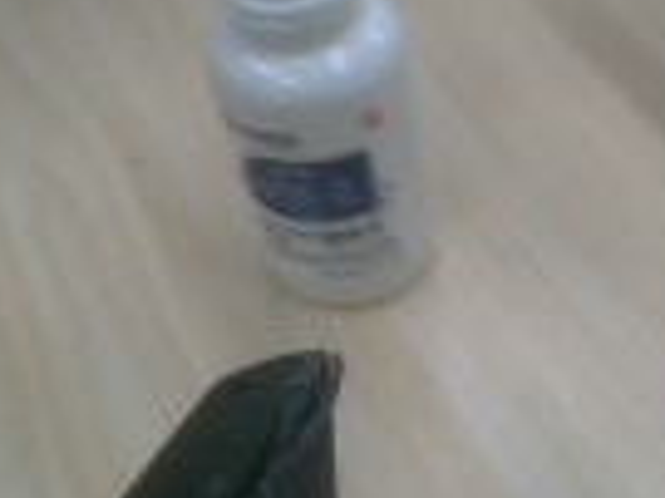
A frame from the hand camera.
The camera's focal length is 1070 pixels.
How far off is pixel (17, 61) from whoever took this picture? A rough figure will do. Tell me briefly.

Approximately 258 mm.

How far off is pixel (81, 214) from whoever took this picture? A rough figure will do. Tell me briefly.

Approximately 224 mm.

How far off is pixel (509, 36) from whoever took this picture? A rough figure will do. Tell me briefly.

Approximately 238 mm.

